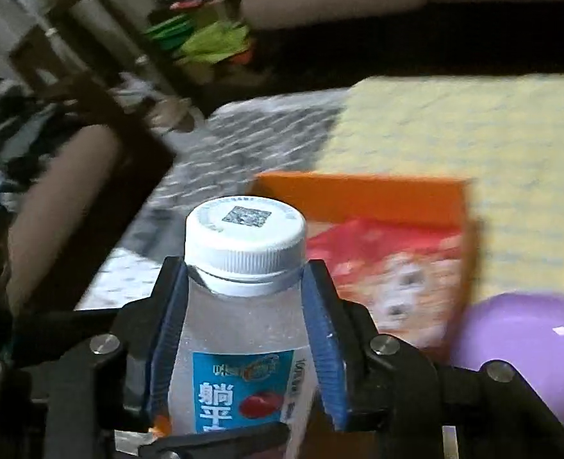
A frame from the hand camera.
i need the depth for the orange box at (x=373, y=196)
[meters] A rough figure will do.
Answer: Around 0.39 m
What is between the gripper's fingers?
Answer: A clear bottle-shaped container
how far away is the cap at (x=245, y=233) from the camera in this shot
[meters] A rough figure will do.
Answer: Around 0.13 m
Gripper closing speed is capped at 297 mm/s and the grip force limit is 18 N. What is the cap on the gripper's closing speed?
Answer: 297 mm/s
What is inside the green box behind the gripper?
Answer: The box behind the gripper is orange, not green, and it has something red and white in it.
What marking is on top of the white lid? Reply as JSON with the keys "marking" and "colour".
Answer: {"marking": "square code like a QR code", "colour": "dark grey"}
